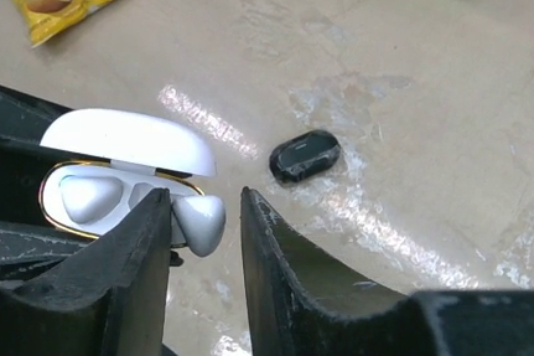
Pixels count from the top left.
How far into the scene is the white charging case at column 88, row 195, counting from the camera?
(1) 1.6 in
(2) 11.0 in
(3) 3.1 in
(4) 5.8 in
4

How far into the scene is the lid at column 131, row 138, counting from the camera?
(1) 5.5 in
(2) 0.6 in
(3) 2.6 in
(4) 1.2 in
1

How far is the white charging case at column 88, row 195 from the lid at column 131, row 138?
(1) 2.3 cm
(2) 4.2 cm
1

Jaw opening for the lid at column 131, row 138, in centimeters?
1.4 cm

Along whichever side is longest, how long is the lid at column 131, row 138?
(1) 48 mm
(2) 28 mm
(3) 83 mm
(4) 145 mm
1

